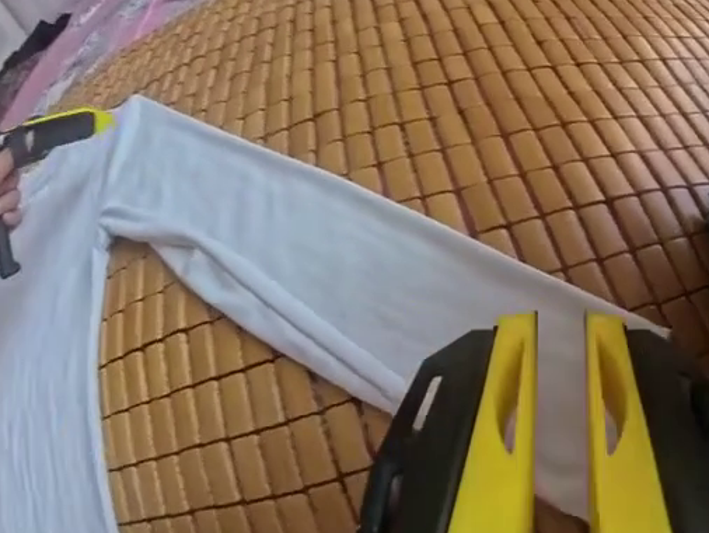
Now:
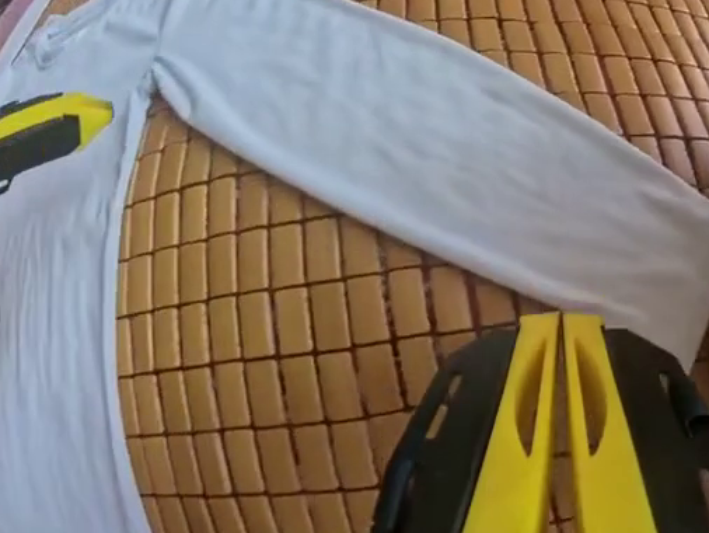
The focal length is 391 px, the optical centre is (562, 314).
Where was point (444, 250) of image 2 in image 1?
[372, 382]
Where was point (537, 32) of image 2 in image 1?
[439, 128]
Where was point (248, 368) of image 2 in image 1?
[221, 514]
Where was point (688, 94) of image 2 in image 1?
[606, 151]
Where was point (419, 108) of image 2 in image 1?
[331, 238]
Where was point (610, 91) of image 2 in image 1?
[519, 172]
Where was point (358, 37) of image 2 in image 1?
[267, 175]
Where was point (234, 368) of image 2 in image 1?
[210, 514]
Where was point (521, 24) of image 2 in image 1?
[424, 123]
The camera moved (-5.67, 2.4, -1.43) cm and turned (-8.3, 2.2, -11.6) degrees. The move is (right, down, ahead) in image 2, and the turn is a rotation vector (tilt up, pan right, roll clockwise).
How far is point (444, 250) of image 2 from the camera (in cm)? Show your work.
Same point in image 1: (372, 382)
Lens distortion: too large to triangulate
Estimated depth ~ 24.1 cm
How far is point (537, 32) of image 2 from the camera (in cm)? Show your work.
Same point in image 1: (439, 128)
Lens distortion: too large to triangulate
Estimated depth ~ 28.8 cm
